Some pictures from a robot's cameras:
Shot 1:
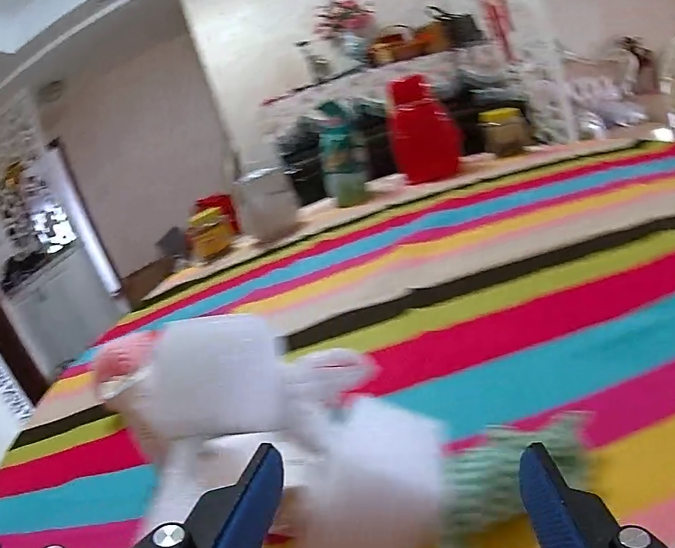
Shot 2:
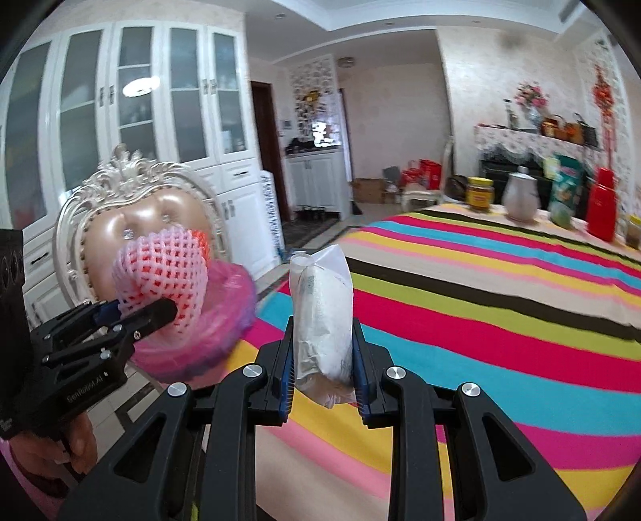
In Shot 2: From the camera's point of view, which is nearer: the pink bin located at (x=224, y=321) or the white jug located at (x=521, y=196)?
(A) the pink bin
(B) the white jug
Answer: A
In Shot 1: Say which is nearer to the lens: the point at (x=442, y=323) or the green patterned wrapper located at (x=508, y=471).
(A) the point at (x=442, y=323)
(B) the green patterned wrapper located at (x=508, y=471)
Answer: B
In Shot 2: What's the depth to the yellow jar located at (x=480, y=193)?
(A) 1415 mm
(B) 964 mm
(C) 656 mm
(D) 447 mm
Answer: C
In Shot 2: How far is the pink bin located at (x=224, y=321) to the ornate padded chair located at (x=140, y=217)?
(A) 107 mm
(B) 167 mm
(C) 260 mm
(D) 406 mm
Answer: D
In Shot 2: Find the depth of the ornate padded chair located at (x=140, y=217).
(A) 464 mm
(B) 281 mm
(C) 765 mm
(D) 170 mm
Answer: A
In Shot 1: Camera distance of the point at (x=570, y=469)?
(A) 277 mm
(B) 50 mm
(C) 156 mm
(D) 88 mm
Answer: C
